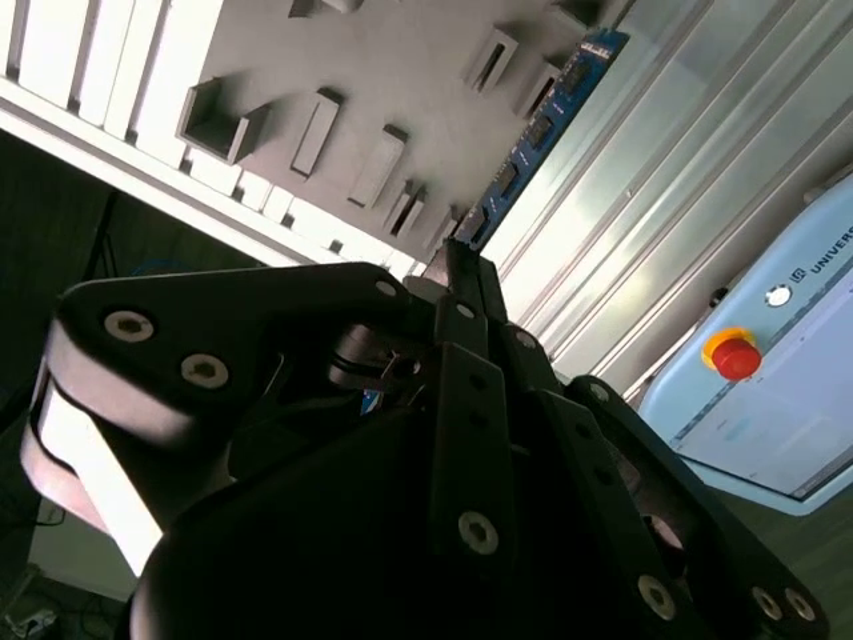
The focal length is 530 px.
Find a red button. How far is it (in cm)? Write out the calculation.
Position in the image: (736, 359)
Opposite edges: (721, 344), (752, 375)
Size in pixels = sqrt((752 - 721)^2 + (375 - 344)^2) = 44 px
True size: about 3.0 cm
Depth = focal length * true size / size in pixels = 530 * 3.0 / 44 = 36.1 cm
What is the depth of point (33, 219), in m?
1.271
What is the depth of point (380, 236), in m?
0.387
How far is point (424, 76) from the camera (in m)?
0.329
